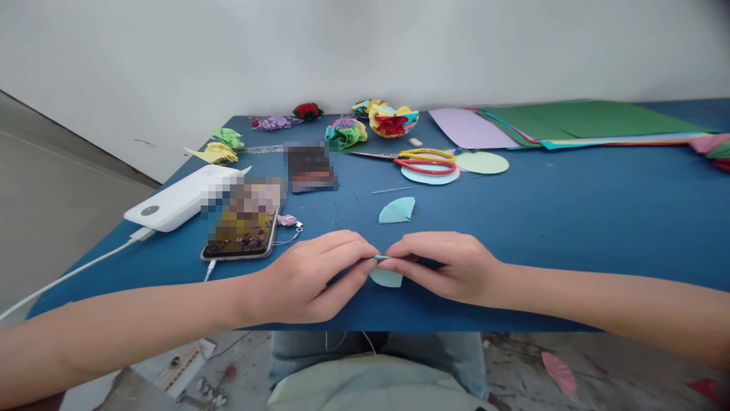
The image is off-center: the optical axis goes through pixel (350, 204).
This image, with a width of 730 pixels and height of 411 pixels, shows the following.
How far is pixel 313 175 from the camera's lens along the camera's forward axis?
310 mm

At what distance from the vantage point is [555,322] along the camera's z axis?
0.483 feet

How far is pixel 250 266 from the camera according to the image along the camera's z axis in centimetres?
20.5

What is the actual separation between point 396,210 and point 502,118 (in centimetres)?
44.2

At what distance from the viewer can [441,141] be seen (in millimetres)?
374

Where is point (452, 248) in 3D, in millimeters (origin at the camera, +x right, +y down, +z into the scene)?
(76, 43, 134)

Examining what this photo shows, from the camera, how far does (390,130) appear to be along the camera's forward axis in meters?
0.354

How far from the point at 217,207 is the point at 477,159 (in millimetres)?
448

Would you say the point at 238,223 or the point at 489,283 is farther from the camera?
the point at 238,223

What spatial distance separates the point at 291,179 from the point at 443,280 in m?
0.277

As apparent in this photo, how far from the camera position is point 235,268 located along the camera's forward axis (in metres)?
0.204

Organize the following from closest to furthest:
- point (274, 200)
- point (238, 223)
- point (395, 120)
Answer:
point (238, 223) < point (274, 200) < point (395, 120)

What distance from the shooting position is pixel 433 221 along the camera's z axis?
24.1 cm

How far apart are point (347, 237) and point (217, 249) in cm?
16.7

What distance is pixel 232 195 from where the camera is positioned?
0.280 meters

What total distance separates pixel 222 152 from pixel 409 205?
1.137 feet

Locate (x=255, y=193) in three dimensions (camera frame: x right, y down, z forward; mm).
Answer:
(-149, -25, 283)

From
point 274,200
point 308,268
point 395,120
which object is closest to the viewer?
point 308,268

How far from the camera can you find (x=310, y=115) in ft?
1.507

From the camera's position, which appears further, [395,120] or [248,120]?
[248,120]

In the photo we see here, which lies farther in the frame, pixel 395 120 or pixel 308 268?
pixel 395 120

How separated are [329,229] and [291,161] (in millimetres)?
207

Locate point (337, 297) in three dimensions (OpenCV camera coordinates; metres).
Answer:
(-0.009, 0.088, 0.131)
